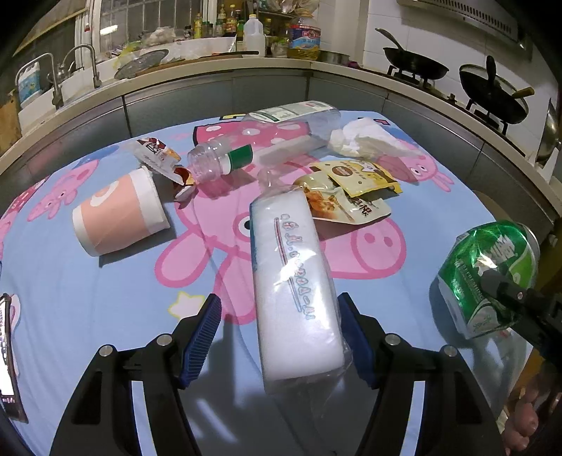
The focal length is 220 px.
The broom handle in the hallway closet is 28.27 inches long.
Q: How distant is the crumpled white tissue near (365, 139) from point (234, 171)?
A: About 17.4 cm, straight-line.
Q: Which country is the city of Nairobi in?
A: Nairobi is in Kenya.
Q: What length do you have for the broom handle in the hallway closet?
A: 28.27 inches
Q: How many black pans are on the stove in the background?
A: There are two black pans on the stove.
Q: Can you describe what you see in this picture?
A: I see a kitchen table with a pink cartoon design on its blue cover, holding a plastic bottle, crumpled wrappers, a paper cup and a long white package near my black gripper fingers, while a hand holds a shiny green packet at the right.
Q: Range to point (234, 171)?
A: Maybe 23.5 cm.
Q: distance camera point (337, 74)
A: Somewhere near 64.6 cm.
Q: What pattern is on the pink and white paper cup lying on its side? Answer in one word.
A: Dots
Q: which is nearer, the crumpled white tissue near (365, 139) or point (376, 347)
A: Point (376, 347) sits closer.
